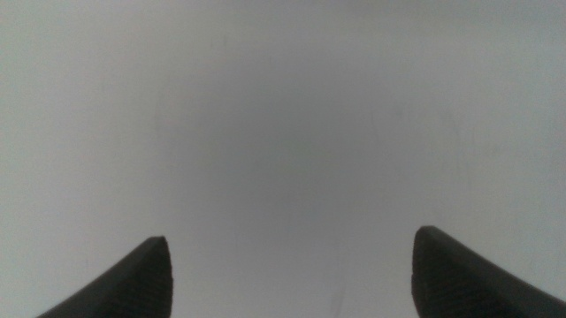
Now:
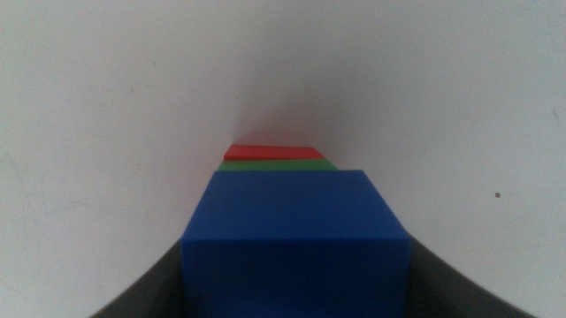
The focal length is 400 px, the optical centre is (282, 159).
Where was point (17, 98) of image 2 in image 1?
[462, 70]
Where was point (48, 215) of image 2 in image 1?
[486, 159]
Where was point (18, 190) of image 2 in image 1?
[463, 138]
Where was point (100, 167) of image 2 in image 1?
[523, 121]
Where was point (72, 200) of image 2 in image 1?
[504, 147]
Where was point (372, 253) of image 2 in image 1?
moved
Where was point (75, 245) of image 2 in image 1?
[507, 183]
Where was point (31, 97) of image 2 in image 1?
[472, 69]
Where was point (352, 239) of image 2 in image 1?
moved
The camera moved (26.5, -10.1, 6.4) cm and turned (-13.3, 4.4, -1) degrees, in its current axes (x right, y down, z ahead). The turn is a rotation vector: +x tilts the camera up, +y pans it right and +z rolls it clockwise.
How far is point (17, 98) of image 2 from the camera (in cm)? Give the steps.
In image 1: (462, 70)
Lens distortion: small
With the camera's turn undone = (462, 70) rotated by (13.3, -4.4, 1) degrees = (441, -27)
Parallax in x = 441 - 17 = 424 px
Pixels from centre = 441 - 282 = 159 px
Depth = (focal length × move right - pixels from centre × move ahead) / parallax = (400 × 26.5 - 159 × 6.4) / 424 = (10600 - 1017.6) / 424 = 9582.4 / 424 = 22.6 cm
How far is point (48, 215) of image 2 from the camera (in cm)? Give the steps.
In image 1: (486, 159)
Lens distortion: small
With the camera's turn undone = (486, 159) rotated by (13.3, -4.4, 1) degrees = (454, 69)
Parallax in x = 454 - 48 = 406 px
Pixels from centre = 454 - 282 = 172 px
Depth = (focal length × move right - pixels from centre × move ahead) / parallax = (400 × 26.5 - 172 × 6.4) / 406 = (10600 - 1100.8) / 406 = 9499.2 / 406 = 23.4 cm
